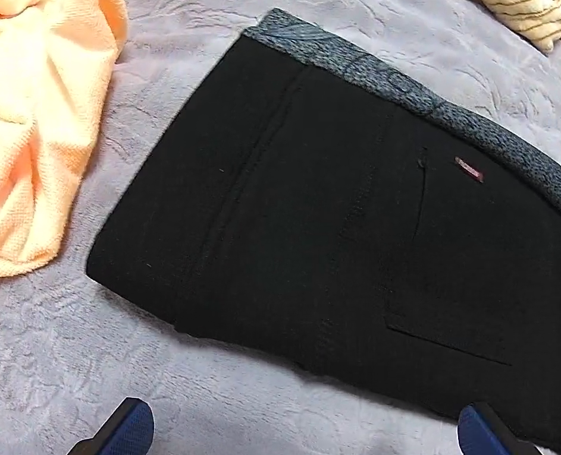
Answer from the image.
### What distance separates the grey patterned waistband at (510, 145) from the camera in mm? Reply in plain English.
Its depth is about 221 mm.

